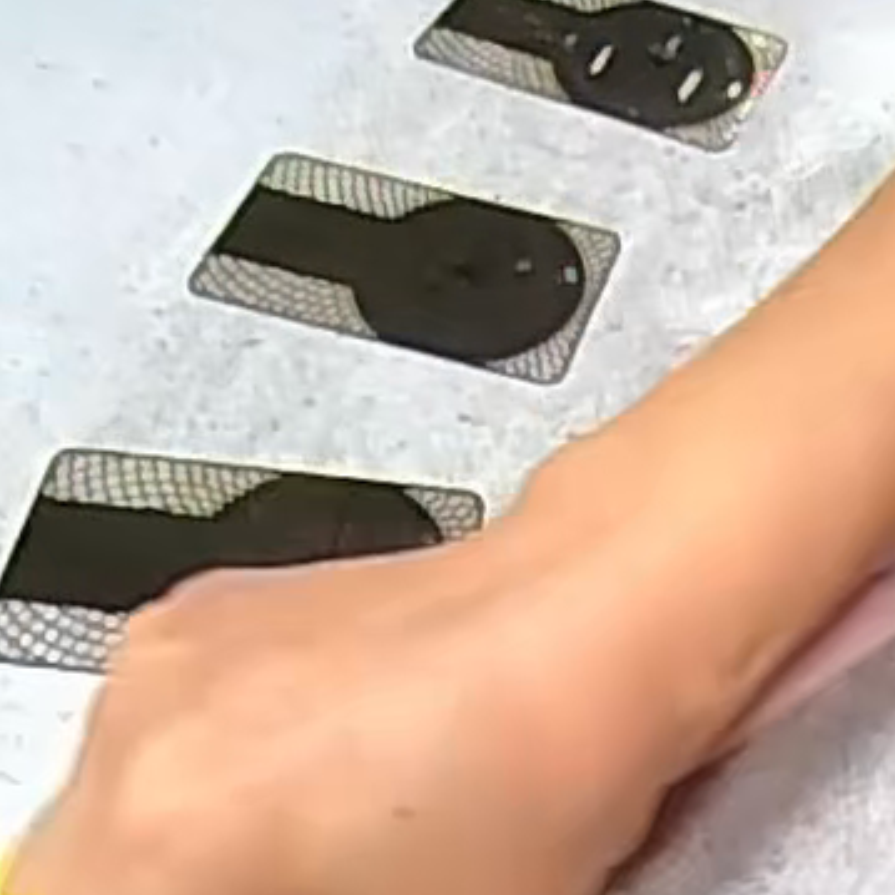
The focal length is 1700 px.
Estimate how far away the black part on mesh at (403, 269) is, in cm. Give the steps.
Opposite edges: (225, 223), (593, 313)
Actual span ≈ 8.5 cm
Apparent span = √((593 − 225)² + (313 − 223)²) = 379 px
Distance from the camera = focal length × actual span / apparent span = 1700 × 8.5 / 379 = 38.1 cm
